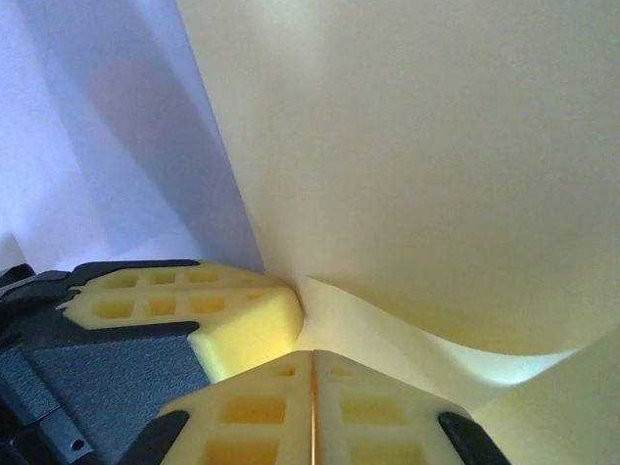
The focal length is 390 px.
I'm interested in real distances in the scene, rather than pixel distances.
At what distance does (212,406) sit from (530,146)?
7.0cm

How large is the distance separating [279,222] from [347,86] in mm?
48

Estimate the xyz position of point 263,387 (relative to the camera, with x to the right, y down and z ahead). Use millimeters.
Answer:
(-9, 29, 72)

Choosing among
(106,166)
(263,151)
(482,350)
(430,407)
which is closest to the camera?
(430,407)

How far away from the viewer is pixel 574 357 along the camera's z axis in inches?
2.90

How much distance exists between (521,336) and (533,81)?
5.0 cm

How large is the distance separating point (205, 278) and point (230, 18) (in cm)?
7.9

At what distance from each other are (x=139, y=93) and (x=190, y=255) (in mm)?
68

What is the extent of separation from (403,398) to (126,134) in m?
0.150

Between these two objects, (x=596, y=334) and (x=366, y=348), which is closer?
(x=596, y=334)

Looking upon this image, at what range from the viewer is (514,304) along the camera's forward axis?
0.077 m

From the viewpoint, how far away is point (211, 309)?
0.371 feet

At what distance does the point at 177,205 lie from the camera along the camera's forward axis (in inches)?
6.15

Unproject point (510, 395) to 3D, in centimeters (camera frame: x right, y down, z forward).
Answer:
(4.6, 3.7, 8.7)

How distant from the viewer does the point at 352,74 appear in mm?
81

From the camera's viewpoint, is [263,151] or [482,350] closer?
[482,350]

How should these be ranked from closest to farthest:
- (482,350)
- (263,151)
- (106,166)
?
(482,350) < (263,151) < (106,166)

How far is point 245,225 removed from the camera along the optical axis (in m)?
0.130

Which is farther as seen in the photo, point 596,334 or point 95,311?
point 95,311

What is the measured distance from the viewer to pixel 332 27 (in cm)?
7.9

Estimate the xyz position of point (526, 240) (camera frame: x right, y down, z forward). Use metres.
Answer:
(0.040, 0.001, 0.071)

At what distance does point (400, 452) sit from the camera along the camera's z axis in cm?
5.9

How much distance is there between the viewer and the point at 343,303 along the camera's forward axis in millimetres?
113
